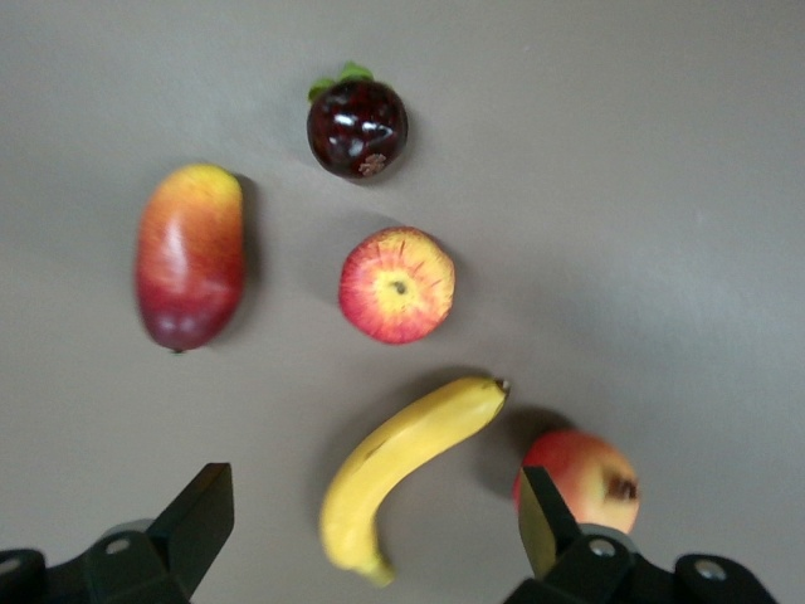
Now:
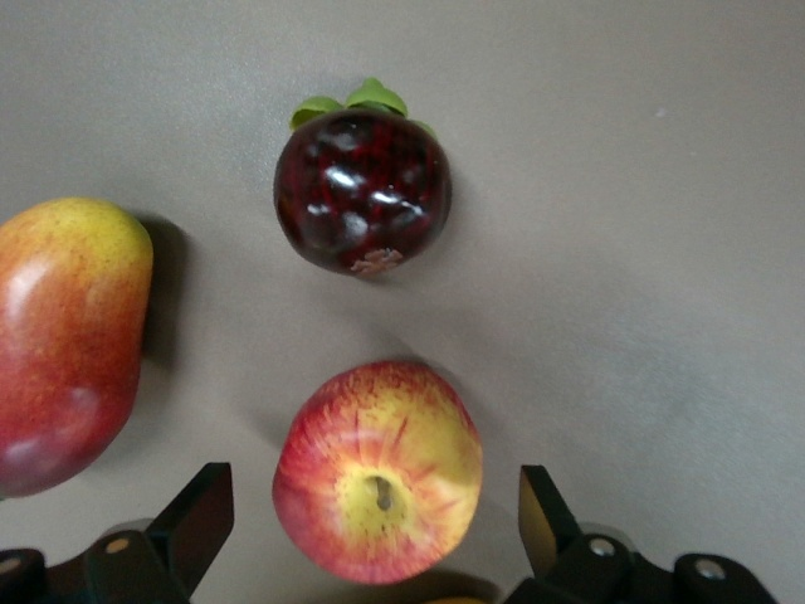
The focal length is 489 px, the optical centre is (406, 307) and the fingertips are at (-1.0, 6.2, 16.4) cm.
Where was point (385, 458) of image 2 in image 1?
[396, 264]
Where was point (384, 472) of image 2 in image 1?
[397, 273]
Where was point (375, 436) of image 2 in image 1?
[389, 253]
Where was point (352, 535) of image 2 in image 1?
[387, 312]
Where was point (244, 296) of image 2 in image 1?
[296, 213]
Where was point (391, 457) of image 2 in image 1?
[399, 262]
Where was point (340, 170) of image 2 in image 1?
[343, 115]
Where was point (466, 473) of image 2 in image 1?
[441, 266]
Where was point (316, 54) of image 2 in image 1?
[312, 55]
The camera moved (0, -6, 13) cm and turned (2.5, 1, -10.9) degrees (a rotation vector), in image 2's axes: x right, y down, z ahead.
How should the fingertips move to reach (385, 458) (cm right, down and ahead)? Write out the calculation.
Match in image 1: (396, 264)
Lens distortion: small
With the camera's turn undone = (396, 264) rotated by (-2.5, -1, 10.9) degrees = (394, 283)
Disparity in y = 283 − 458 = -175 px
Pixels from centre = 283 − 307 = -24 px
Depth = (focal length × move down − pixels from centre × move ahead) ÷ disparity = (489 × (-6) − (-24) × 13) ÷ (-175) = (-2934 − (-312)) ÷ (-175) = -2622 ÷ (-175) = 15.0 cm
Right of the camera = (x − centre x) × depth ÷ focal length = (385 − 406) × 15.0 ÷ 489 = -0.6 cm
Down from the camera = (y − centre y) × depth ÷ focal length = (458 − 307) × 15.0 ÷ 489 = 4.6 cm
From the fingertips = (right, down, depth) − fingertips = (-0.6, 4.6, 15.0) − (-1.0, 6.2, 16.4) = (0.4, -1.6, -1.4) cm
Between the fingers? maybe
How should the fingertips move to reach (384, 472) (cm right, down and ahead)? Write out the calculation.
Match in image 1: (397, 273)
Lens distortion: small
With the camera's turn undone = (397, 273) rotated by (-2.5, -1, 10.9) degrees = (393, 292)
Disparity in y = 292 − 472 = -180 px
Pixels from centre = 292 − 307 = -15 px
Depth = (focal length × move down − pixels from centre × move ahead) ÷ disparity = (489 × (-6) − (-15) × 13) ÷ (-180) = (-2934 − (-195)) ÷ (-180) = -2739 ÷ (-180) = 15.2 cm
Right of the camera = (x − centre x) × depth ÷ focal length = (384 − 406) × 15.2 ÷ 489 = -0.7 cm
Down from the camera = (y − centre y) × depth ÷ focal length = (472 − 307) × 15.2 ÷ 489 = 5.1 cm
From the fingertips = (right, down, depth) − fingertips = (-0.7, 5.1, 15.2) − (-1.0, 6.2, 16.4) = (0.3, -1.1, -1.2) cm
Between the fingers? maybe
